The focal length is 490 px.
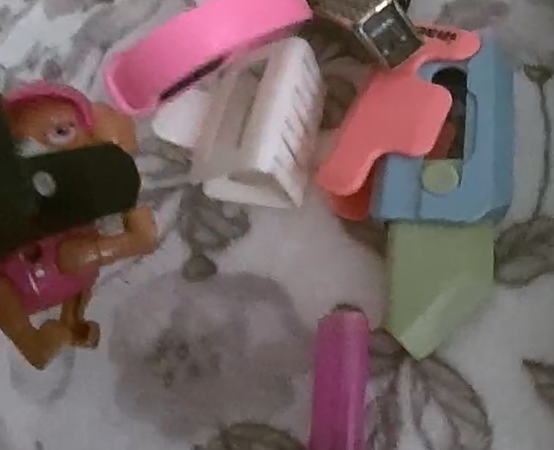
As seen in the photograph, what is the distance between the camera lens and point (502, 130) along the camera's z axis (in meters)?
0.132

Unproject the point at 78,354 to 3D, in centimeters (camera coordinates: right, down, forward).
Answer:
(-7.8, 4.7, 17.7)

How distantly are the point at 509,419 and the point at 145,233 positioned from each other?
111mm

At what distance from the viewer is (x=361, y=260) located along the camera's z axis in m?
0.147

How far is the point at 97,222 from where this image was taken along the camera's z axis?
4.85 inches

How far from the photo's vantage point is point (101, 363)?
0.561 feet

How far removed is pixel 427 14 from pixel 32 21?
0.932 feet

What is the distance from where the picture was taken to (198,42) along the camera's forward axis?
0.127m

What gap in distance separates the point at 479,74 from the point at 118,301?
0.147 metres

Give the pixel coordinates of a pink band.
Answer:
[206,39]

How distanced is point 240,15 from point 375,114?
48 mm

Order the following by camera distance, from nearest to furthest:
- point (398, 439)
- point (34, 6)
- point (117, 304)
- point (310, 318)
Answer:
point (398, 439) < point (310, 318) < point (117, 304) < point (34, 6)

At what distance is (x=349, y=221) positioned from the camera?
154 mm

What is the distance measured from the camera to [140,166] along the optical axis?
20.1 centimetres

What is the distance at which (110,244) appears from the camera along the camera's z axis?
12.3 cm

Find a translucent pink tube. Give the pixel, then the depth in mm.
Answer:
[339,415], 119 mm

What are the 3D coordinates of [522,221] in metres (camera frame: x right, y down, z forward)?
(0.071, -0.004, 0.133)

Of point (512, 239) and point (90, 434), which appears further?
point (90, 434)
